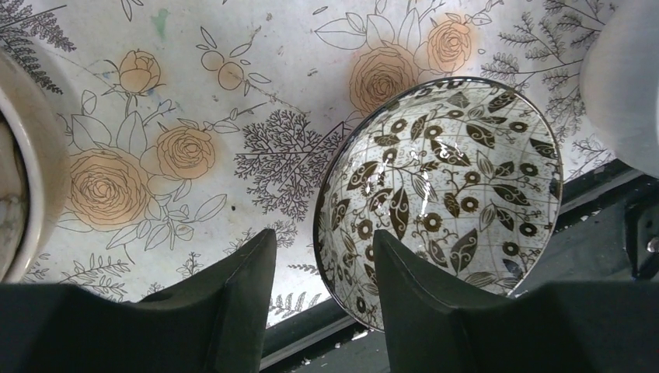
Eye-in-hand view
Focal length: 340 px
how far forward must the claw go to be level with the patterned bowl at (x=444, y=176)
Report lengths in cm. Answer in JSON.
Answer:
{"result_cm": 4.4}
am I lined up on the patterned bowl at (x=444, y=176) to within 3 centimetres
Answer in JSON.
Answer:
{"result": false}
